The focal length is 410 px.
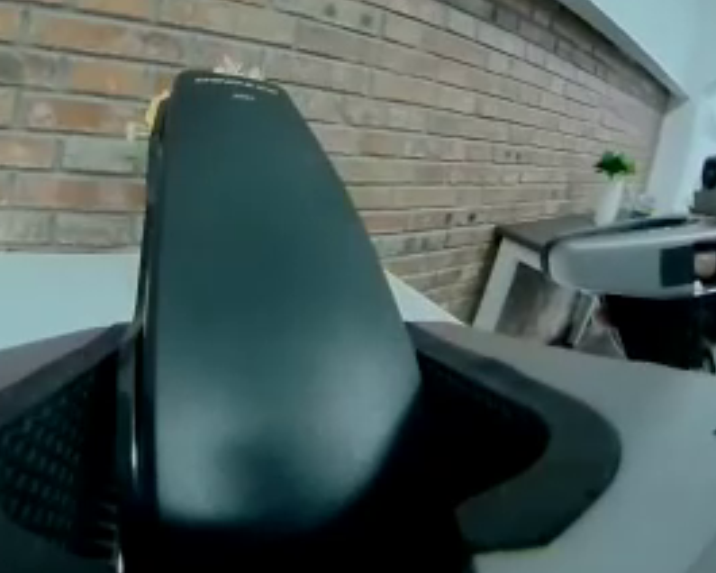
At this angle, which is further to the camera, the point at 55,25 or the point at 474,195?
the point at 474,195

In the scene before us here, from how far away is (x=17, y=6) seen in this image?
0.304 metres

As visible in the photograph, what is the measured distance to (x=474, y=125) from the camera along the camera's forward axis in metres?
0.959

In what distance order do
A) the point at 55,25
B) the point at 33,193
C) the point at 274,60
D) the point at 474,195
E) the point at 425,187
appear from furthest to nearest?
the point at 474,195 → the point at 425,187 → the point at 274,60 → the point at 33,193 → the point at 55,25

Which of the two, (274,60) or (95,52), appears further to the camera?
(274,60)

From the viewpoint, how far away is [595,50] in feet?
4.098

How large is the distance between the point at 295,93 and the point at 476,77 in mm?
507

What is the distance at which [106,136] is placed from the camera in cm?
46.8

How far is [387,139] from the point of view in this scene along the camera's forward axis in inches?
31.40

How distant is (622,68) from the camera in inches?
58.28

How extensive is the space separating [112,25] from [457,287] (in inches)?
43.16

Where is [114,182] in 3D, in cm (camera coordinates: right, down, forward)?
(-34.9, -13.2, 51.1)

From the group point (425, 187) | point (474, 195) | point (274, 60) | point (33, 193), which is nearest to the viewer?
point (33, 193)

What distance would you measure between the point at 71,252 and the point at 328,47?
1.784 ft

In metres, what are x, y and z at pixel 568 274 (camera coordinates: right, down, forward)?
(0.111, -0.001, 0.220)

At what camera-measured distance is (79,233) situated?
51.7cm

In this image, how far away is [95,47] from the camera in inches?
15.53

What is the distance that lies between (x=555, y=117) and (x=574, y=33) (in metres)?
0.279

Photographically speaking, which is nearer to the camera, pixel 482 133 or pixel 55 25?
pixel 55 25

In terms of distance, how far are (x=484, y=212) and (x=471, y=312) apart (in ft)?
1.148

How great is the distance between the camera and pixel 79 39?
376 millimetres

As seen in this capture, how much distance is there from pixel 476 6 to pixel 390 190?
0.473 m

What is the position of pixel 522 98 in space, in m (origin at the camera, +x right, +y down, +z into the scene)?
(0.480, -0.483, 1.053)
